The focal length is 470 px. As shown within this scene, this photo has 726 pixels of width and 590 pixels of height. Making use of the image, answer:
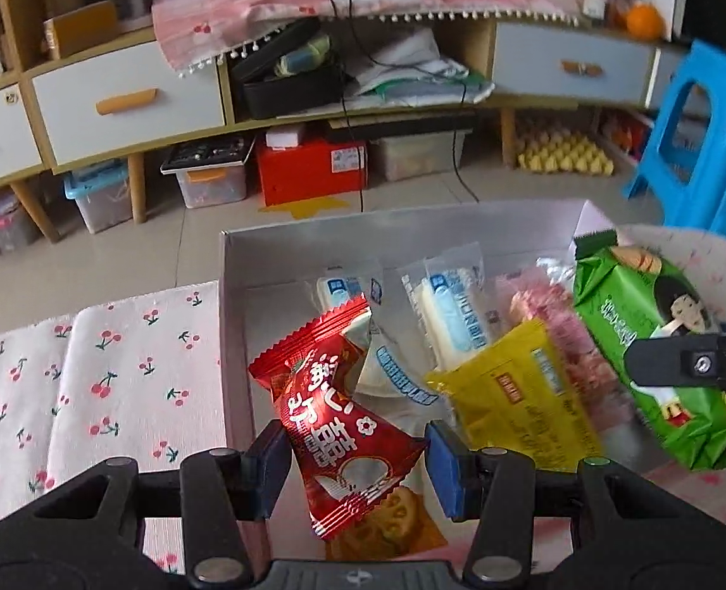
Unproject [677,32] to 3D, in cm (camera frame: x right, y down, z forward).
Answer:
(77.0, -65.8, 83.0)

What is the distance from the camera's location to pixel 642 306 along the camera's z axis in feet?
0.514

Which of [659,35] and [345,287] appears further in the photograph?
[659,35]

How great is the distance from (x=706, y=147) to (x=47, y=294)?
4.333ft

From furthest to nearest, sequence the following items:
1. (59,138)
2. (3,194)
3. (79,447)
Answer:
(3,194)
(59,138)
(79,447)

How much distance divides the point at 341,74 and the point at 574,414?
0.826m

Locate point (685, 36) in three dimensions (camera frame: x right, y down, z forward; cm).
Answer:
(81.0, -66.6, 84.3)

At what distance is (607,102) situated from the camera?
97.8 centimetres

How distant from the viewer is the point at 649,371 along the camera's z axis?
5.33 inches

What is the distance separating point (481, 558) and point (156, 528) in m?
0.170

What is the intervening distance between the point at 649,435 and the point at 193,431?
9.15 inches

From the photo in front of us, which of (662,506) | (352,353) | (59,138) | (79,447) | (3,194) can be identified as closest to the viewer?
(662,506)

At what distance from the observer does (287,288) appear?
11.11 inches

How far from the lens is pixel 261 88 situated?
2.595 ft

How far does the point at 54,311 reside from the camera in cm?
75.3

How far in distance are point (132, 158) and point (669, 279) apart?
934mm

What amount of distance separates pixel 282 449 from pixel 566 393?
12.8 cm

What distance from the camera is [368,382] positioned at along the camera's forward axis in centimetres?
20.8

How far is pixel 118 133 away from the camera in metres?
0.774

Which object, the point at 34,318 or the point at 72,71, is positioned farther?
the point at 34,318

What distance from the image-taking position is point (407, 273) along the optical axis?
27.3 cm

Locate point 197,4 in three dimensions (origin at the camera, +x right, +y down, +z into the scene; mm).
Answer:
(-296, -531, 699)

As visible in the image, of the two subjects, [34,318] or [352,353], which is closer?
[352,353]
